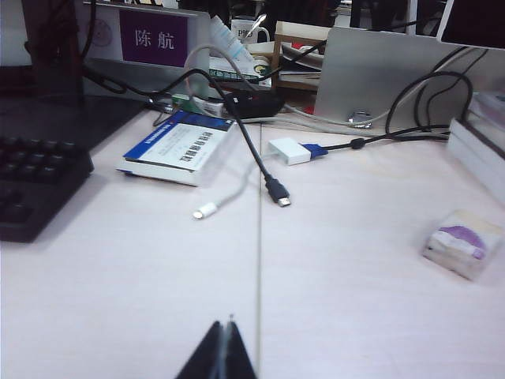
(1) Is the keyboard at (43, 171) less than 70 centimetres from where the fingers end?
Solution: yes
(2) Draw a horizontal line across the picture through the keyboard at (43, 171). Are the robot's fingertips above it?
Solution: no
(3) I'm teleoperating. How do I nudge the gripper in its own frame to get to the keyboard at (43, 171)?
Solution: 20.4 centimetres to the left / 7.5 centimetres down / 25.0 centimetres forward
